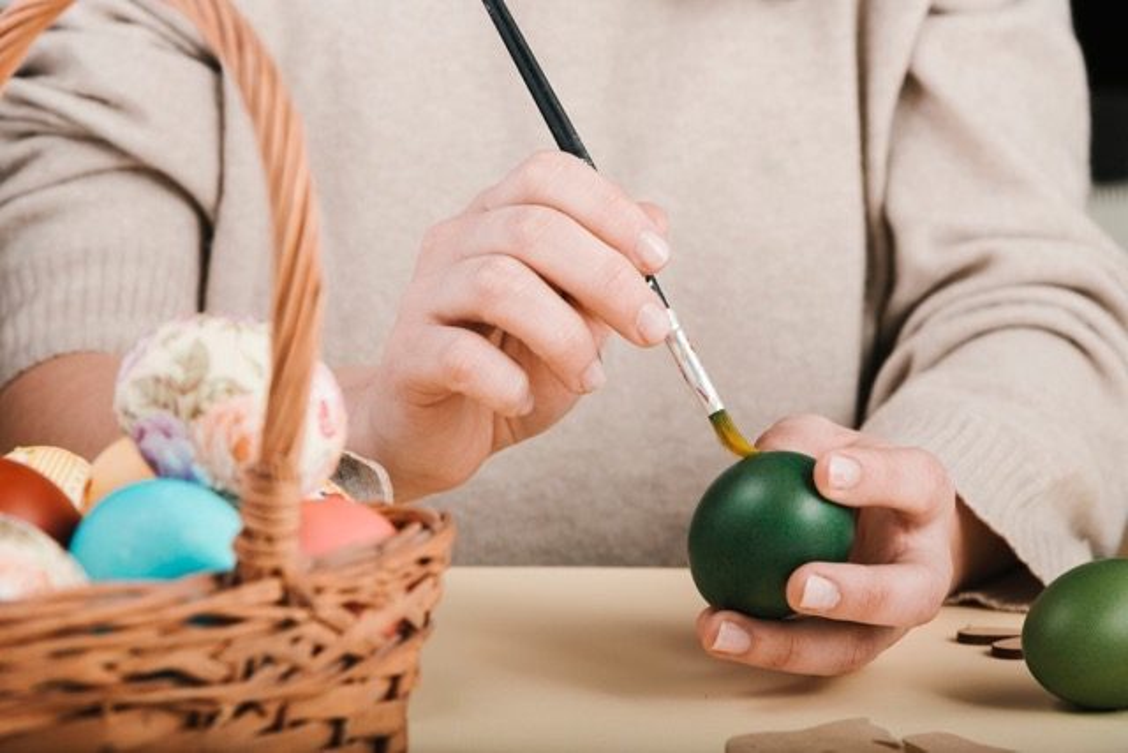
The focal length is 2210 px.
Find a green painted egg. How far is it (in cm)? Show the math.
Location: (764, 533)
Edges: (704, 596), (813, 459)
Apparent size = √((813 - 704)² + (596 - 459)²) = 175 px
Real size ≈ 5.4 cm
Distance = focal length × real size / apparent size = 2210 × 5.4 / 175 = 68.2 cm
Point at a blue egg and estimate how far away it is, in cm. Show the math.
Location: (157, 533)
Edges: (71, 542), (242, 522)
Apparent size = √((242 - 71)² + (542 - 522)²) = 172 px
Real size ≈ 4.5 cm
Distance = focal length × real size / apparent size = 2210 × 4.5 / 172 = 57.8 cm
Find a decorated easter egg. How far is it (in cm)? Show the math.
Location: (217, 404)
Edges: (118, 374), (344, 441)
Apparent size = √((344 - 118)² + (441 - 374)²) = 236 px
Real size ≈ 6.6 cm
Distance = focal length × real size / apparent size = 2210 × 6.6 / 236 = 61.8 cm
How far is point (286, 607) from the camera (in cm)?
54.4
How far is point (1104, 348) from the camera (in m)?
0.978
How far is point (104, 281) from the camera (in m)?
0.978
